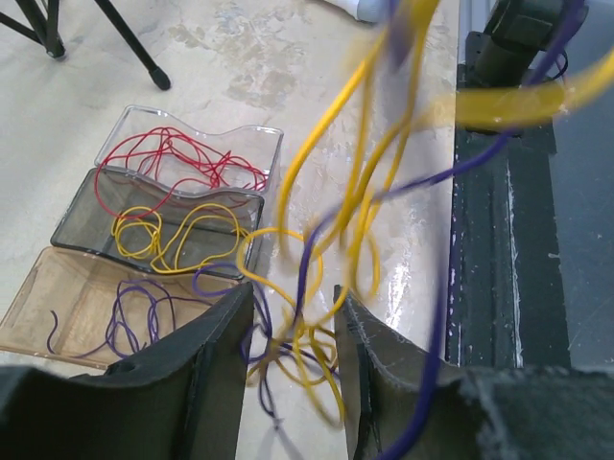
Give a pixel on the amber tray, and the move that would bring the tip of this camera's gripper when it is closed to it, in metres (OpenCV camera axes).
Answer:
(34, 302), offset (-0.209, 0.030, 0.140)

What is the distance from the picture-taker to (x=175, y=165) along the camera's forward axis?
41.8 cm

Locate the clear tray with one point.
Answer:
(261, 134)

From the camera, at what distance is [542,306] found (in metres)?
0.36

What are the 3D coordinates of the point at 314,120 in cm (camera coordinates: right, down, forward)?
(0.1, -14.0, 46.5)

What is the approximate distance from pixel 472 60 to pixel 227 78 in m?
0.34

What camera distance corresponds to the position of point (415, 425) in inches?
1.57

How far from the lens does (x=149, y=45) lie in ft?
1.68

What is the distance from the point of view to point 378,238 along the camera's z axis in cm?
39.2

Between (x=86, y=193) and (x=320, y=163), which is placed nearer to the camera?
(x=86, y=193)

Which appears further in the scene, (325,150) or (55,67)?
(55,67)

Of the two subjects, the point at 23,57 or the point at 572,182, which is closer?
the point at 572,182

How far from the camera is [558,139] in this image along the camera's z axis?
0.47 m

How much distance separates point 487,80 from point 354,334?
0.51 meters

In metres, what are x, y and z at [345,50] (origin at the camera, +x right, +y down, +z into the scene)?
(0.047, -0.262, 0.534)

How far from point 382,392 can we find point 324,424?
0.983 ft

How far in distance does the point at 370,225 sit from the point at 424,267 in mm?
70

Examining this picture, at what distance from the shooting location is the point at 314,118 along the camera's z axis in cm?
46.7

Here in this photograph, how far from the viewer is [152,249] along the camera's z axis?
14.29 inches

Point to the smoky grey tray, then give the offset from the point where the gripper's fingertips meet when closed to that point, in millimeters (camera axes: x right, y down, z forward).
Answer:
(81, 206), offset (-193, -47, 173)
